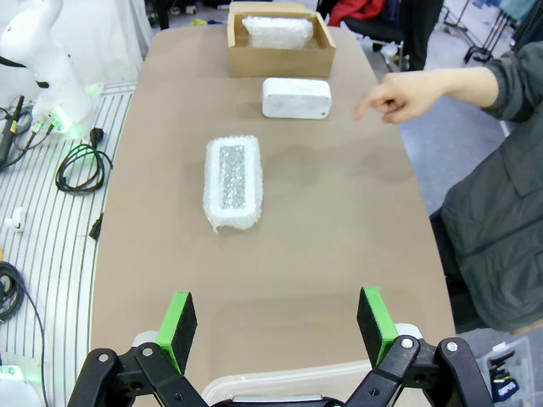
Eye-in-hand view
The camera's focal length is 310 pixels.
So how far away from us is pixel x=53, y=273 in this picture?
Answer: 56.5 cm
Tell which is farther away: pixel x=385, y=29 or pixel x=450, y=241.
Answer: pixel x=385, y=29
what is distance of pixel x=440, y=175 to the camera
Answer: 177.2 cm
depth check: pixel x=534, y=211 vs pixel x=86, y=208, which is farther
Answer: pixel x=86, y=208
Pixel x=373, y=241 — depth?
Answer: 50.8 cm
I want to know how far pixel x=385, y=29 is from pixel x=86, y=208.
Answer: 211.6 cm
